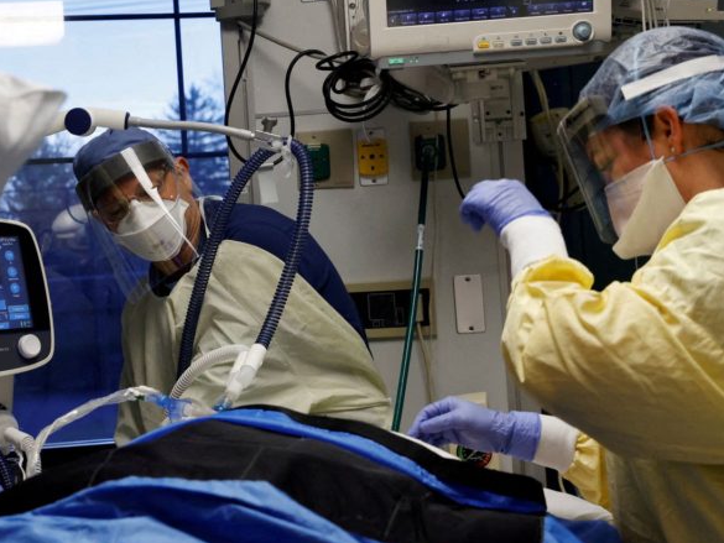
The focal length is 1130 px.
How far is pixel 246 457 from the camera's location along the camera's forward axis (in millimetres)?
1281

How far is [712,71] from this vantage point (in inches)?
63.2

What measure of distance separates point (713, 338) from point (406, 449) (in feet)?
1.36

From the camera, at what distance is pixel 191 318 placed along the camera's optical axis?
88.2 inches

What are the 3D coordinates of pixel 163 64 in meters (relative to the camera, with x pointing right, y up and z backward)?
(-0.72, 0.76, -4.10)

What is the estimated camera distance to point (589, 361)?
1.27m

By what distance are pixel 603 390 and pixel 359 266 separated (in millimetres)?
1870

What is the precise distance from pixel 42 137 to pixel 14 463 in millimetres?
1351

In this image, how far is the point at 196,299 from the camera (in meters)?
2.24

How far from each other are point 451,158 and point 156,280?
1.05 meters

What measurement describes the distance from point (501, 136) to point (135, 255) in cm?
115

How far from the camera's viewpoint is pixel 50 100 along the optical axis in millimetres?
697

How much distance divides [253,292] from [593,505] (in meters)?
0.94

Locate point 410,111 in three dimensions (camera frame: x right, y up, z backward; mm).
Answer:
(131, 438, -3114)

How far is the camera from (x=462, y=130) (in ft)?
10.3

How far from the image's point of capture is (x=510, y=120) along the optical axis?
3062 mm

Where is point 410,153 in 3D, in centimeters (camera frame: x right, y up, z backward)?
(13, 32, -312)

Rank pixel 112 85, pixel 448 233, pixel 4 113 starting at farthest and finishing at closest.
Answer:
pixel 112 85 > pixel 448 233 > pixel 4 113

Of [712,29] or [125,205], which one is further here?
[712,29]

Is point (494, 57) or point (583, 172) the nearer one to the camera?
point (583, 172)

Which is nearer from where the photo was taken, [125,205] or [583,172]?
[583,172]

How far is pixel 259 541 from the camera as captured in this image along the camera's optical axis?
3.76 feet

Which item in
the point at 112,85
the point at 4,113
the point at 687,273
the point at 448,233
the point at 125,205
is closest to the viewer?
the point at 4,113
